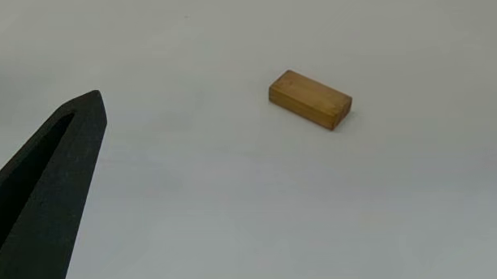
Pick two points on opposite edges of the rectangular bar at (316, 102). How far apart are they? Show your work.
True span ≈ 6.3 cm
Opposite edges: (273, 82), (346, 116)
Span in the image = sqrt((346 - 273)^2 + (116 - 82)^2) = 81 px
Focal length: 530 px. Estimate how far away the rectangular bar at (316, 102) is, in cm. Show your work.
Depth = focal length * true span / span in the image = 530 * 6.3 / 81 = 41.2 cm
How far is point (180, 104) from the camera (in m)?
0.419
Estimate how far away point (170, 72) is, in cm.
44.8
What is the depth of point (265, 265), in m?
0.313
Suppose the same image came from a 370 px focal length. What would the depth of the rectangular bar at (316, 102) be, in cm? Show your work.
Depth = focal length * true span / span in the image = 370 * 6.3 / 81 = 28.8 cm
